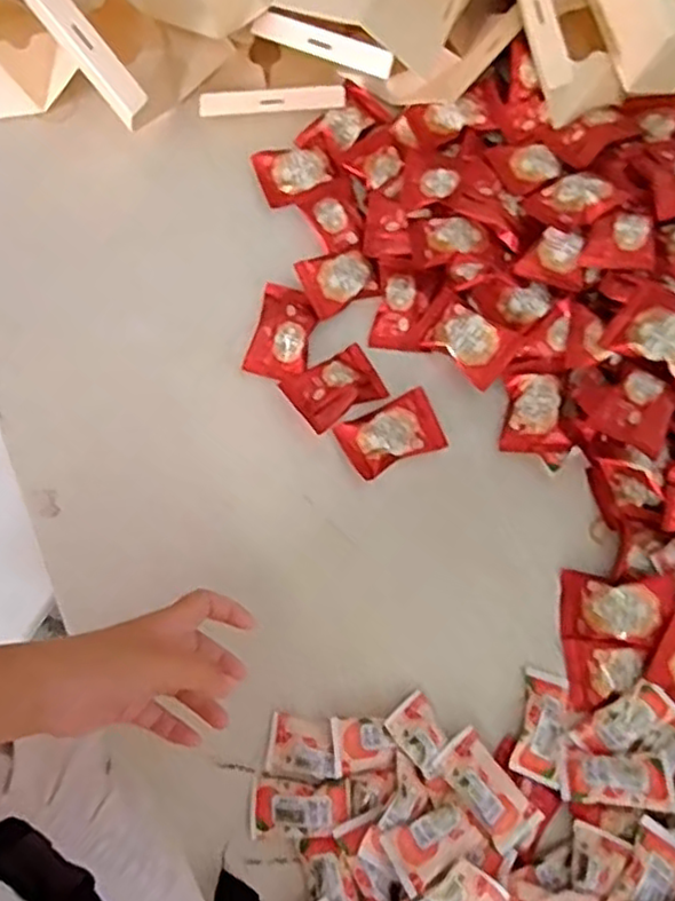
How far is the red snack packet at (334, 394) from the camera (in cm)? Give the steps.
Edges: (297, 410), (373, 366)
Real size ≈ 7.2 cm
Apparent size = √((373 - 297)² + (410 - 366)²) = 88 px
Focal length ≈ 720 px
Distance = focal length · real size / apparent size = 720 · 7.2 / 88 = 58.9 cm
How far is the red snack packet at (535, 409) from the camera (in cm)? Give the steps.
Edges: (538, 373), (538, 454)
Real size ≈ 6.6 cm
Apparent size = 454 - 373 = 81 px
Distance = focal length · real size / apparent size = 720 · 6.6 / 81 = 58.7 cm
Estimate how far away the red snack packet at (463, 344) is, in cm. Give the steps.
Edges: (426, 312), (507, 367)
Real size ≈ 8.1 cm
Apparent size = √((507 - 426)² + (367 - 312)²) = 98 px
Distance = focal length · real size / apparent size = 720 · 8.1 / 98 = 59.5 cm
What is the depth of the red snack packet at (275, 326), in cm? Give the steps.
Edges: (297, 289), (271, 379)
Real size ≈ 7.8 cm
Apparent size = √((297 - 271)² + (379 - 289)²) = 94 px
Distance = focal length · real size / apparent size = 720 · 7.8 / 94 = 59.7 cm
